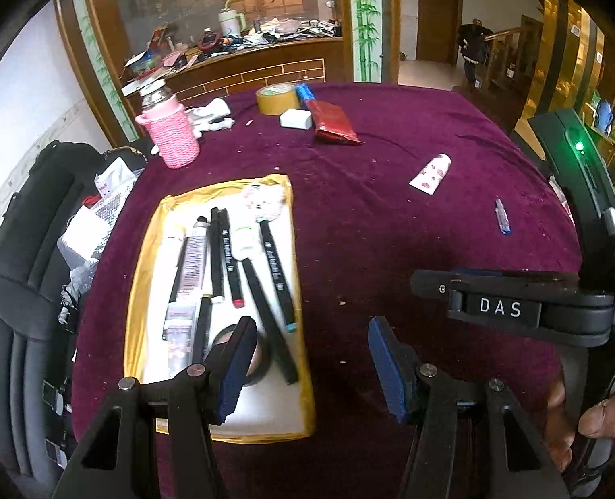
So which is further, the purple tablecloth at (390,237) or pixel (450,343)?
The purple tablecloth at (390,237)
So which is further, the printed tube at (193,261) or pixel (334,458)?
The printed tube at (193,261)
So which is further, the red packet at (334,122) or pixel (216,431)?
The red packet at (334,122)
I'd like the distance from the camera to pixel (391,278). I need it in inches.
Roughly 10.1 inches
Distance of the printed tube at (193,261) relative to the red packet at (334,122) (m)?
Roughly 0.332 meters
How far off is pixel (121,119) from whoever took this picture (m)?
Roughly 1.069 meters
